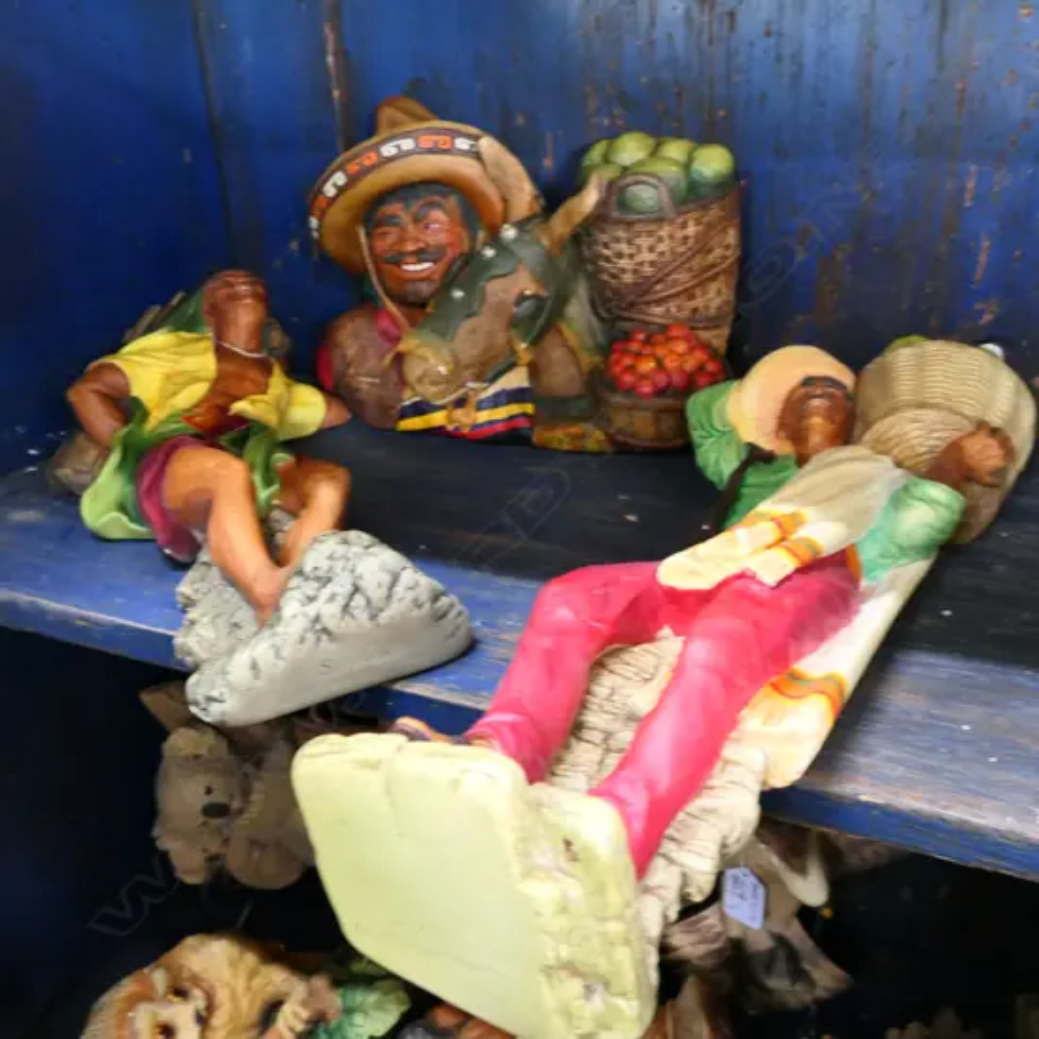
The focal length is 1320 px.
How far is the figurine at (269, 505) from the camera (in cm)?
69.4
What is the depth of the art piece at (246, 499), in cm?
69.4
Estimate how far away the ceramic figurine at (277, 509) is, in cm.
69.4
